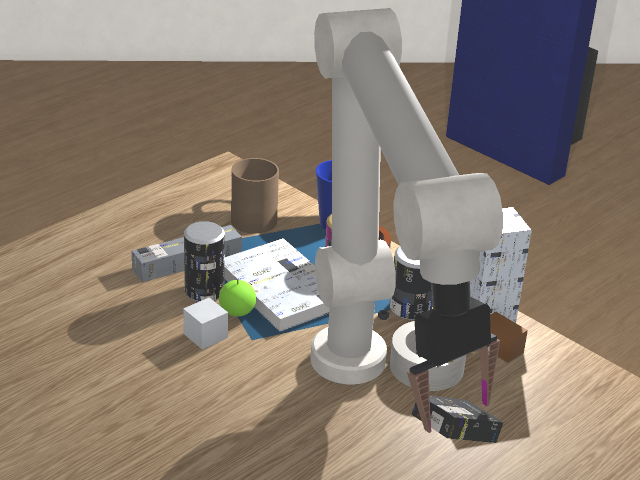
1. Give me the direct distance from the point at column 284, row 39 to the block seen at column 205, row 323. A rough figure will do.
about 3.0 m
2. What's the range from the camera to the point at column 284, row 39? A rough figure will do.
about 4.7 m
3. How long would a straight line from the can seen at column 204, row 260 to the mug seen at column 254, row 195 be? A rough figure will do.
about 0.2 m
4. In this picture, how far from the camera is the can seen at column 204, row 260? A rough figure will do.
about 2.0 m
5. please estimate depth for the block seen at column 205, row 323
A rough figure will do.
about 1.9 m
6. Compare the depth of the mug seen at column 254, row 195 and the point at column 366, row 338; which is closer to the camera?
the point at column 366, row 338
